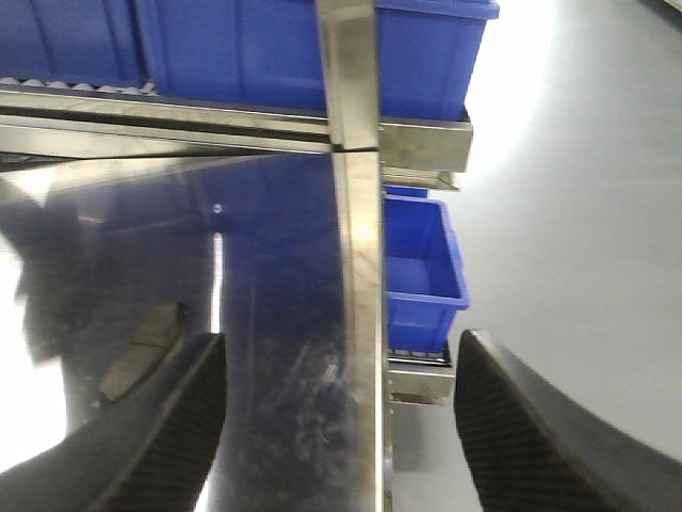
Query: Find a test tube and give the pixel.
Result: The camera can't see the test tube from here.
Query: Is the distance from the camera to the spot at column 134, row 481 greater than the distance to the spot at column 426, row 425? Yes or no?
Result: no
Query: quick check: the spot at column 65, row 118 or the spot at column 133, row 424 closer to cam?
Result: the spot at column 133, row 424
